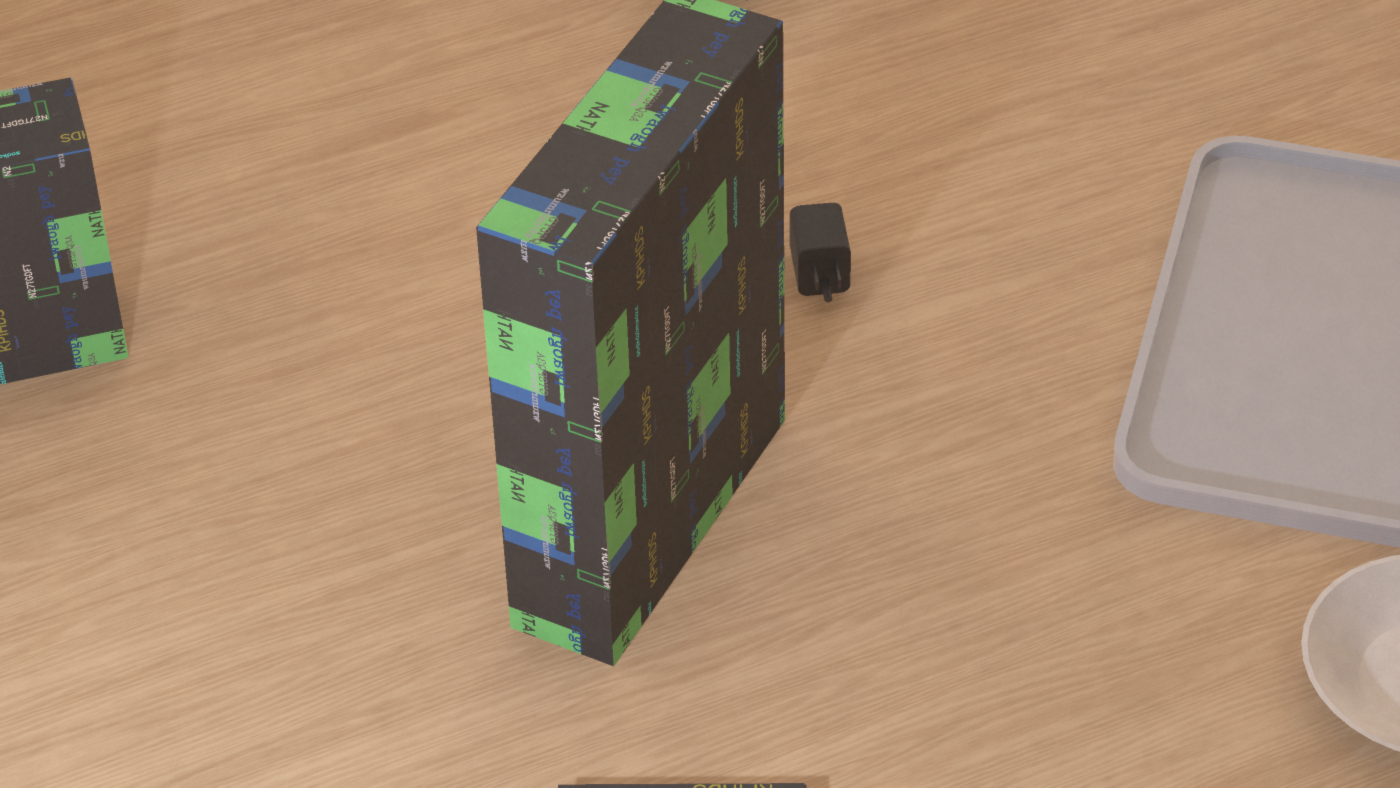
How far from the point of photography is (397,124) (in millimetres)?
2149

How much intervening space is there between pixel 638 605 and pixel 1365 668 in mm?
375

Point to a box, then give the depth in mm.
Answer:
[637, 322], 1713 mm

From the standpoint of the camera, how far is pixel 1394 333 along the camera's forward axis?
199.6 centimetres

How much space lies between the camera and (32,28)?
2223 millimetres

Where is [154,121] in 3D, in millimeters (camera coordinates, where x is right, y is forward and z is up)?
(-331, 2156, 165)

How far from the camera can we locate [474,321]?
2023 mm

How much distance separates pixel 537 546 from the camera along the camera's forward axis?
1.797 metres

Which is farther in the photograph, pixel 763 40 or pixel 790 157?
pixel 790 157

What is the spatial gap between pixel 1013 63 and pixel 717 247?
45.8cm

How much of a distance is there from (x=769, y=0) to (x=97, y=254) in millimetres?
497

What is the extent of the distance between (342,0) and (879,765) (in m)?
0.703

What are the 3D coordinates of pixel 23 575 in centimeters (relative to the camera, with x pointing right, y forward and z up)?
(-36.0, 188.9, -9.7)

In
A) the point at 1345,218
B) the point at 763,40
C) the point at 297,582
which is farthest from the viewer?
the point at 1345,218

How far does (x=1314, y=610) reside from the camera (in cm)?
182.2

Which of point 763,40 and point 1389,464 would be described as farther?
point 1389,464

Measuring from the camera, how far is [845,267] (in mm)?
2020

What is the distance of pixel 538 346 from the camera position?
1.694 meters
